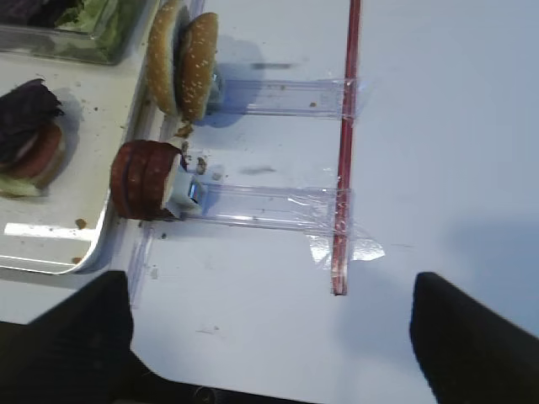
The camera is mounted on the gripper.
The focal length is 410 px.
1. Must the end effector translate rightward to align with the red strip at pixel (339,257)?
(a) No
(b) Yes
b
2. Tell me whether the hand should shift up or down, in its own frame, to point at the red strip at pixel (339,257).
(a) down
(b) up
a
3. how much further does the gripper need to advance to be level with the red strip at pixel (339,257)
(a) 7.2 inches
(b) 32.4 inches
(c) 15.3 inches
a
